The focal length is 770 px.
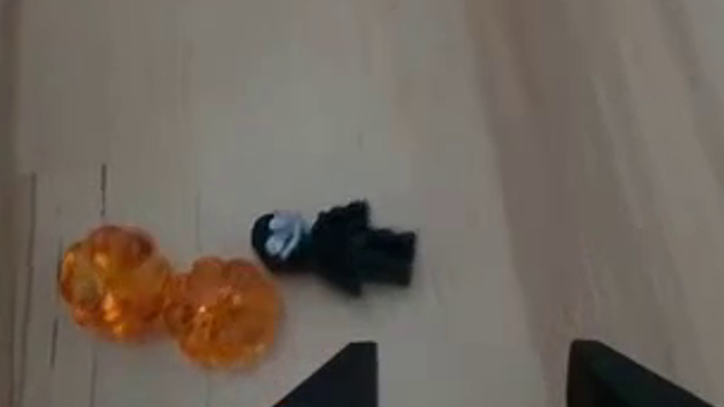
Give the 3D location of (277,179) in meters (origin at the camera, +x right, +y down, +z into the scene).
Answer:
(-0.019, -0.005, 0.181)

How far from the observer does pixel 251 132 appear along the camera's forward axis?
7.34 inches

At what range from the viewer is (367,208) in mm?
167

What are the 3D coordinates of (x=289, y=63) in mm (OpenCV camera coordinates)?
(-18, -34, 194)

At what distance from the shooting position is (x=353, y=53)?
0.193 meters

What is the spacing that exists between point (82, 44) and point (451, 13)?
0.308 ft

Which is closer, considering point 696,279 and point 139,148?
point 696,279

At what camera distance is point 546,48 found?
0.188m

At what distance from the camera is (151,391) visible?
0.534 feet

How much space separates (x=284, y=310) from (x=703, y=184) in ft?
0.316

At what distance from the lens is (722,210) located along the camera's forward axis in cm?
16.7

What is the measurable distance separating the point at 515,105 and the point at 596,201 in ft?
0.098

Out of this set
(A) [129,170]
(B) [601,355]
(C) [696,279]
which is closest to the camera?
(B) [601,355]

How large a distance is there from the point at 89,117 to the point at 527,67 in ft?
0.350

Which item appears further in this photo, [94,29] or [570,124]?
[94,29]

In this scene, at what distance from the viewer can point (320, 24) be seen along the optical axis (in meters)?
0.197

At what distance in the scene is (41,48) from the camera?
20.3cm

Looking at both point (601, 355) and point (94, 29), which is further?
point (94, 29)

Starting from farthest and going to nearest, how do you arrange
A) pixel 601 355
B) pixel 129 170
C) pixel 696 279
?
pixel 129 170 → pixel 696 279 → pixel 601 355

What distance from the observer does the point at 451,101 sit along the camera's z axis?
18.5 cm

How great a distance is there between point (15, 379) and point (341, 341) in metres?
0.070

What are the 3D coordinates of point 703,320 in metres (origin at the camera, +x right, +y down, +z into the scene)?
(0.071, 0.024, 0.157)

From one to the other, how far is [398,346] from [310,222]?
35 millimetres
